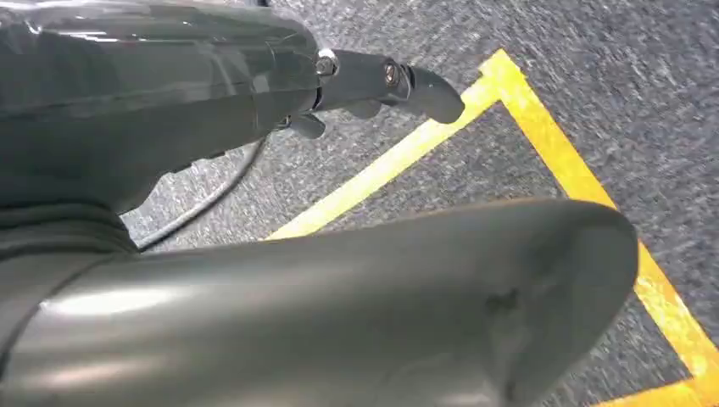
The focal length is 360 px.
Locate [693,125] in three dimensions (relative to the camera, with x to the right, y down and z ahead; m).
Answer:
(0.426, -0.104, 0.467)

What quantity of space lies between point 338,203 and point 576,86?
0.421 metres

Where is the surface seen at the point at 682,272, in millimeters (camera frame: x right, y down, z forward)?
(433, 92, 490)

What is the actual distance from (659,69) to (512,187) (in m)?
0.237

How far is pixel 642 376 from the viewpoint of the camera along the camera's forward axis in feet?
1.716

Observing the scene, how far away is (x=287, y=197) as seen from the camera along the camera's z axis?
2.367 feet

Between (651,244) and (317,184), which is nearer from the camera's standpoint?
(651,244)

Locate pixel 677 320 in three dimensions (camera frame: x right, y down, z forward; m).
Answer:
(0.434, 0.160, 0.500)

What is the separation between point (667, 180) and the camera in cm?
48.3

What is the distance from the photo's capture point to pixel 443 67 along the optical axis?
0.579 metres

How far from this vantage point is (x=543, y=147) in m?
0.535

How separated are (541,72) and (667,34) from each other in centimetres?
15.1

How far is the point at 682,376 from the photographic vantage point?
50.6 centimetres

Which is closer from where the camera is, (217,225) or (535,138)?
(535,138)

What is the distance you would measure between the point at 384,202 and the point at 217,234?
39.6 centimetres

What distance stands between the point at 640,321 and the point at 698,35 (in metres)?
0.389

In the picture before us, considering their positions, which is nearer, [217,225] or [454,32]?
[454,32]

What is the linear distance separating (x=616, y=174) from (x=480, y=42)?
0.275 meters

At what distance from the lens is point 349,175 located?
0.666m

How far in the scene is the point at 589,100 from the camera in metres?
0.507

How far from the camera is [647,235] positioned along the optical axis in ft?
1.639
